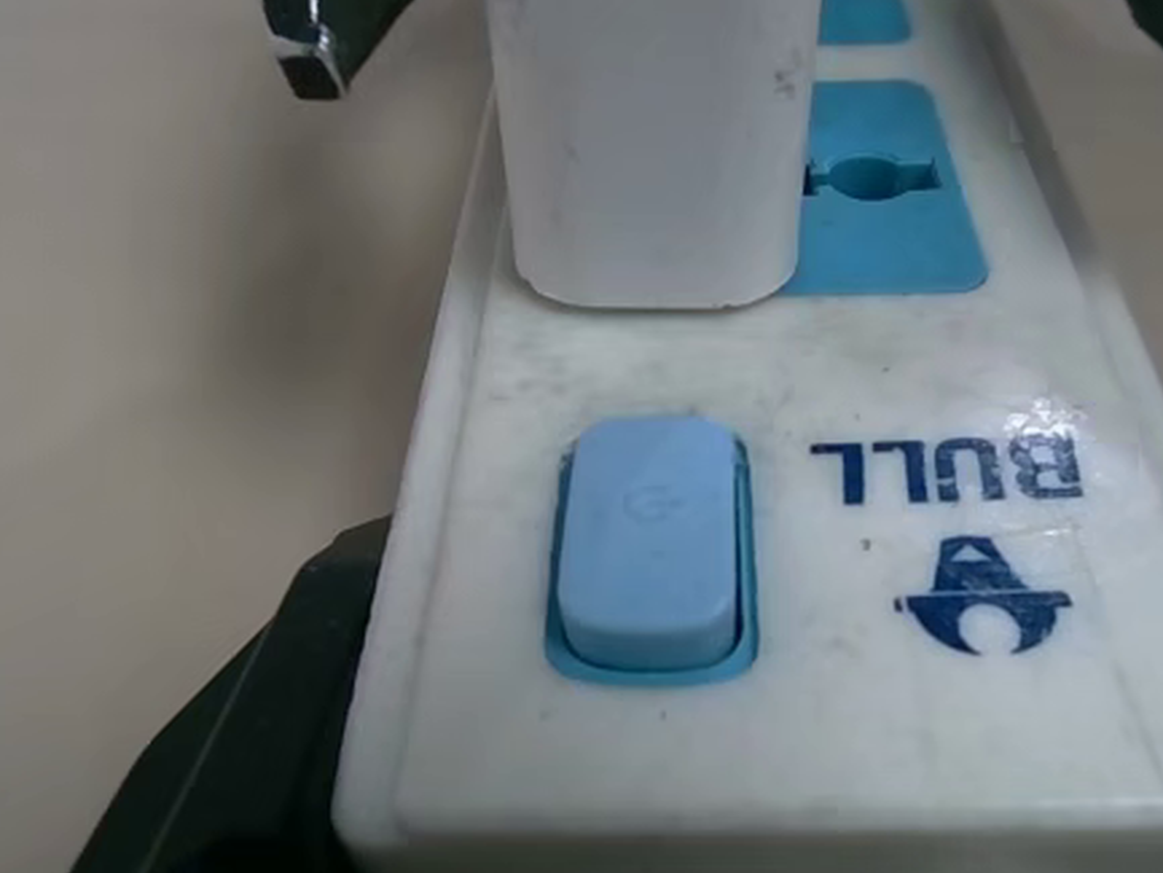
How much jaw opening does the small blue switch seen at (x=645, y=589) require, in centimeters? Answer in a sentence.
The breadth of the small blue switch seen at (x=645, y=589) is about 1.1 centimeters.
